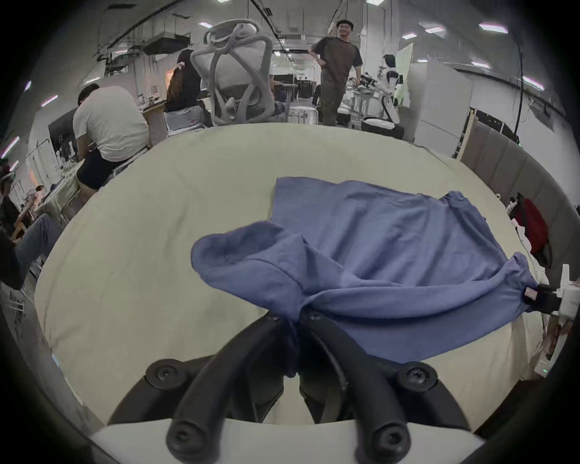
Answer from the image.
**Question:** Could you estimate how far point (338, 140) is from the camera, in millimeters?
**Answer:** 597 mm

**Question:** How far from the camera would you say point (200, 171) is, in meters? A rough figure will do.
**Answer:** 0.41 m

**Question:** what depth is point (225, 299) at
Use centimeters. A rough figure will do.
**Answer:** 18 cm

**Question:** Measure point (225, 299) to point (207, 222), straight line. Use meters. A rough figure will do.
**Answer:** 0.14 m

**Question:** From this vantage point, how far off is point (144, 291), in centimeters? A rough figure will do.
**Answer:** 18 cm

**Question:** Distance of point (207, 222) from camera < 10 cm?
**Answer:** Nope

